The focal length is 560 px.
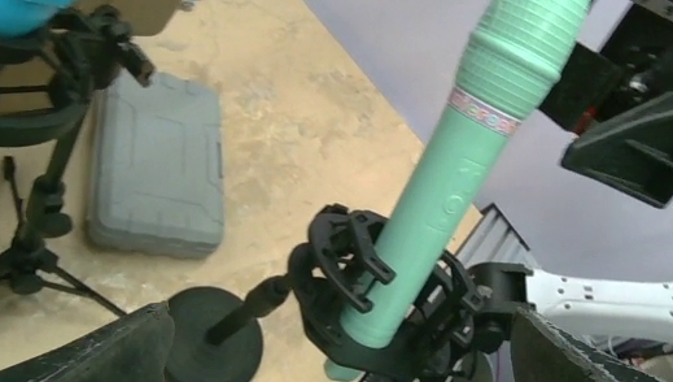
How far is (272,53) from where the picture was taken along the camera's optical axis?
80.5 centimetres

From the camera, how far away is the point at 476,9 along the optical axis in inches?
30.97

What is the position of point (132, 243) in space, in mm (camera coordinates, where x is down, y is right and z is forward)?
(48, -183, 513)

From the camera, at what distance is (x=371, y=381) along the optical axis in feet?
1.99

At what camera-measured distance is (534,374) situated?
0.12m

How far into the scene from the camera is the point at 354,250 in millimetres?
271

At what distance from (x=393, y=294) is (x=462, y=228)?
600mm

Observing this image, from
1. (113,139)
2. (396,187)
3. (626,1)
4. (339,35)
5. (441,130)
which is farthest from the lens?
(339,35)

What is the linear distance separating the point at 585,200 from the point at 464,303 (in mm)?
618

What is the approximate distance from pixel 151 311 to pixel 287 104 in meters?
0.65

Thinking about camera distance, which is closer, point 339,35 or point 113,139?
point 113,139

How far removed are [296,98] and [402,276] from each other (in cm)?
54.8

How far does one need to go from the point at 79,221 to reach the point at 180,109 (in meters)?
0.15

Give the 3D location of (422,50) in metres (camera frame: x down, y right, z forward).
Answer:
(-0.213, 0.132, 0.857)

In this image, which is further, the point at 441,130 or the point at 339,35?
the point at 339,35

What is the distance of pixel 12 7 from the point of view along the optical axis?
6.64 inches

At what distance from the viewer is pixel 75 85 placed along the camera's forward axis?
8.27 inches

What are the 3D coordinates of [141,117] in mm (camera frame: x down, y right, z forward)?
(-71, -190, 566)

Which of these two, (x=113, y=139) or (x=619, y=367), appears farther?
(x=113, y=139)

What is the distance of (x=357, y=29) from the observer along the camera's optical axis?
0.90m

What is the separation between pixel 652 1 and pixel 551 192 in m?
0.56

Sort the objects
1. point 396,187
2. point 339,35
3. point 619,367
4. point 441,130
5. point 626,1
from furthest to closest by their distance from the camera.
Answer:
1. point 339,35
2. point 396,187
3. point 626,1
4. point 441,130
5. point 619,367

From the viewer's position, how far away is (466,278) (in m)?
0.29
